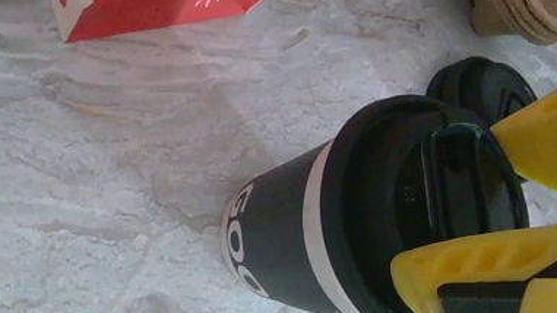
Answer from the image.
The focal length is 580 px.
If a sensor reports each object's distance from the lens in meters, which reading would be higher, the dark cup near (414, 174) or the black lid near (483, 87)? Return JSON. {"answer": "the black lid"}
Scanning the photo from top to bottom, which of the black lid near (483, 87) or the dark cup near (414, 174) would you reach first? Return JSON. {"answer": "the black lid"}
Would a student be correct in claiming the camera is closer to the dark cup near (414, 174) than to the black lid near (483, 87)? Return JSON. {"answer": "yes"}
